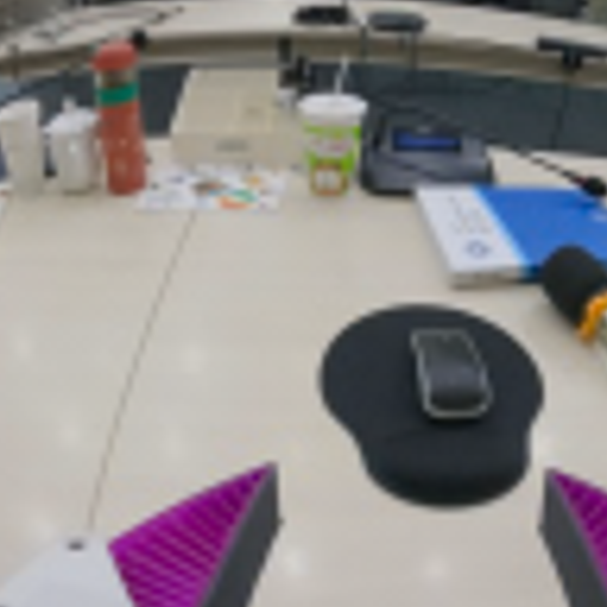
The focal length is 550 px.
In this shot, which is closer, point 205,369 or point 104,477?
point 104,477

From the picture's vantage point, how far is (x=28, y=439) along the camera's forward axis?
0.454 metres

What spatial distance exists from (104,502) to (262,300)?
283mm

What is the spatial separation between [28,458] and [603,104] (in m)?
3.678

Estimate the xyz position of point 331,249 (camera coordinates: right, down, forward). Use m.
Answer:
(0.034, -0.066, 0.681)

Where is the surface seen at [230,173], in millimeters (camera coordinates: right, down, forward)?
(-118, -198, 843)

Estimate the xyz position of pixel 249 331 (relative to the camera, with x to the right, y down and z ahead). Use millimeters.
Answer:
(-56, 29, 566)

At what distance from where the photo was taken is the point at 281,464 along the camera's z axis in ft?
1.453

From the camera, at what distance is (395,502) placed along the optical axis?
0.410 m

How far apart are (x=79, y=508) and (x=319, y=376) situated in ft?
0.832

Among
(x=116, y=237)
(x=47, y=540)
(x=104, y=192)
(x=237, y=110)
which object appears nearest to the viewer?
(x=47, y=540)

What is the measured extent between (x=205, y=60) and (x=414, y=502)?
174.5 cm

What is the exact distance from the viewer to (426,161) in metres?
0.795

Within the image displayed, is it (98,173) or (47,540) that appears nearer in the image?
(47,540)

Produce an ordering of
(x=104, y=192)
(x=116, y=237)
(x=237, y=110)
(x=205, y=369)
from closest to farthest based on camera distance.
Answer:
(x=205, y=369) → (x=116, y=237) → (x=104, y=192) → (x=237, y=110)

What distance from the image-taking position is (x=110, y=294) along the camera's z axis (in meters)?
0.617

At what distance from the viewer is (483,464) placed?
1.362 feet

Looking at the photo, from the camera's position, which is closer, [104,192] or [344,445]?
[344,445]

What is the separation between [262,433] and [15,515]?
23.5cm

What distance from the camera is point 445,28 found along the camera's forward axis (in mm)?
1790

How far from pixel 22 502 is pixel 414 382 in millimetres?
374

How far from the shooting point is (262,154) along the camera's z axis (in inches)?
33.72

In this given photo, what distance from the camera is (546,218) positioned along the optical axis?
0.690 metres
